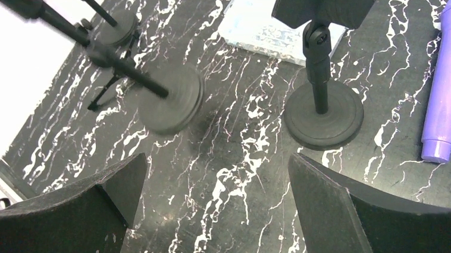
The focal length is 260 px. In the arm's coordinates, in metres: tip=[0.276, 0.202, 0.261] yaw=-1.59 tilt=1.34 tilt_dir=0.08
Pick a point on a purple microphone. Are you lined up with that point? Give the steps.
Purple microphone: at (448, 95)
Spot straight below the gripper: (285, 208)
Gap right in the picture ≈ 0.213 m
Gap up in the picture ≈ 0.113 m
Picture right, in the arm's axes = (cos(yaw), sin(yaw)) = (cos(-1.59), sin(-1.59)) = (-0.019, -1.000)
Picture up, in the arm's axes = (-sin(yaw), cos(yaw)) = (1.000, -0.019)
Move = gap right × picture right + gap up × picture up = 0.213 × (-0.019, -1.000) + 0.113 × (1.000, -0.019) = (0.109, -0.215) m
Target = tip + move = (0.276, 0.202) + (0.109, -0.215) = (0.385, -0.013) m
Distance to move = √(0.109² + (-0.215)²) = 0.241 m
Lined up (within 0.02 m)? 0.241 ≥ 0.02, so no
